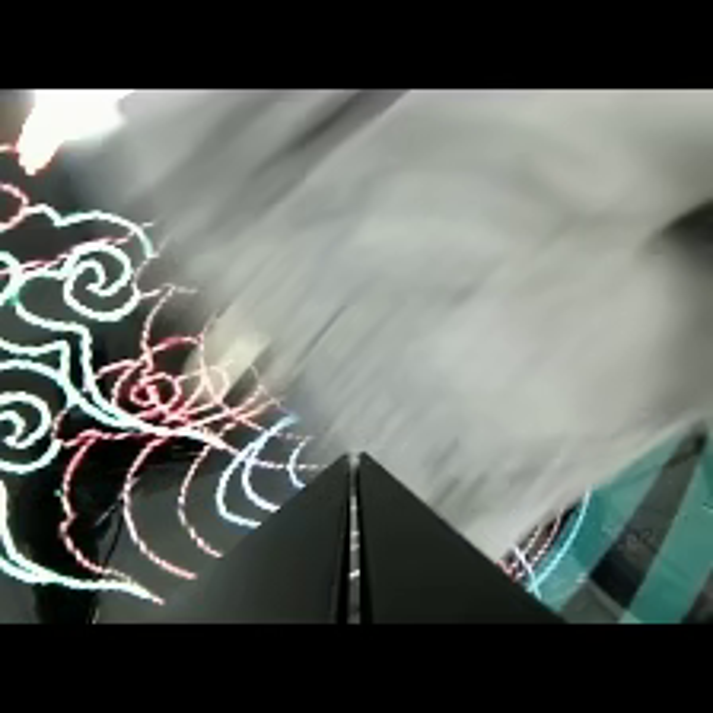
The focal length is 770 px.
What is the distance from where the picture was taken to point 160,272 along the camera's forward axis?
1.189 ft

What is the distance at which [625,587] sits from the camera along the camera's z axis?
1.428 feet

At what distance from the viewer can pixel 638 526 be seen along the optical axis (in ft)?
1.442

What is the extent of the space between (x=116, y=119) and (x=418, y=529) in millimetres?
292

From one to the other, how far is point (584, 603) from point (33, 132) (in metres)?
0.374

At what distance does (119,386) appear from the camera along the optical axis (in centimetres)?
35.6

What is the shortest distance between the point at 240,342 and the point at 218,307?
0.065ft

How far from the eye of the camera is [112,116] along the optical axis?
35.6 centimetres

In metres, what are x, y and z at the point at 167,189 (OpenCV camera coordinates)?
(-0.079, -0.085, 0.364)

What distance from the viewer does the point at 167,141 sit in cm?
36.4

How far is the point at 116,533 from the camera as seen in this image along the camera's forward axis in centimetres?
35.4

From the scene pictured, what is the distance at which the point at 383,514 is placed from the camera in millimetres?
140

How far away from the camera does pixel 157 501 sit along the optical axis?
14.17 inches

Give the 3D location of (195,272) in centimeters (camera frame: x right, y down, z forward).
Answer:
(-6.6, -4.6, 36.6)

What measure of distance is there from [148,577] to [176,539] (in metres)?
0.022

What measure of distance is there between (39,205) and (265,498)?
173mm

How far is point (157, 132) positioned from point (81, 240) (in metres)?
0.063

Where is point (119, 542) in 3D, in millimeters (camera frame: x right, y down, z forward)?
(-99, 81, 355)
